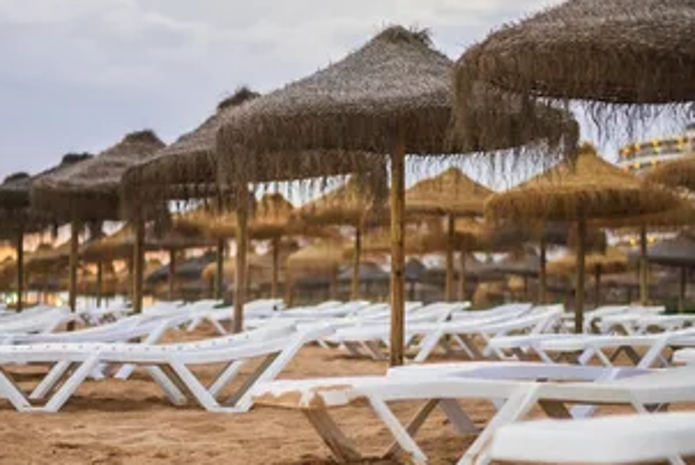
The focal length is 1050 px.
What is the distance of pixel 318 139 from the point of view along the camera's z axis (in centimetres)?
737

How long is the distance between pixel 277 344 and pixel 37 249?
75.0 ft

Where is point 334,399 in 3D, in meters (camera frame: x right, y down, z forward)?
(-0.05, 0.63, 3.94)

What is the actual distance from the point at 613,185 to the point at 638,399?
741 centimetres

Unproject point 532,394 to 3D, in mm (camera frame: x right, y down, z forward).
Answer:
(638, 559, 3594)

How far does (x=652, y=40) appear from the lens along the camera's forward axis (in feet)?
14.6

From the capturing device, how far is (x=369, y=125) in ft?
23.8

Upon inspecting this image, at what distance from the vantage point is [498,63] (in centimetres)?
490

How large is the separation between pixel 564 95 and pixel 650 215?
25.9 ft

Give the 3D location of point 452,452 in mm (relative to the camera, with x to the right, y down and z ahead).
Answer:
(465, 977, 4621)

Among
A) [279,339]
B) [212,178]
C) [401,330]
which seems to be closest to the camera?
[279,339]

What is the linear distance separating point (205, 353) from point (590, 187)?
234 inches

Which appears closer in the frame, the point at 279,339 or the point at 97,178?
the point at 279,339

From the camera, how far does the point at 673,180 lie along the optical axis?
10.6 metres

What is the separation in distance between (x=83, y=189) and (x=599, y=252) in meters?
12.5

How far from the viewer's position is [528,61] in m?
4.78

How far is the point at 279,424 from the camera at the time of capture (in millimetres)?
5575

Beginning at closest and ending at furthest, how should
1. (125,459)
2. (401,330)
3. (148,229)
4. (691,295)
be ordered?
1. (125,459)
2. (401,330)
3. (148,229)
4. (691,295)

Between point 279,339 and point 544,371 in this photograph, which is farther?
point 279,339

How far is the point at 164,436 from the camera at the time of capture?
5.00 metres

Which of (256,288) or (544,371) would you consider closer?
(544,371)

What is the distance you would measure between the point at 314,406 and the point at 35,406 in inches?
111

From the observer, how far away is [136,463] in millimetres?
4148
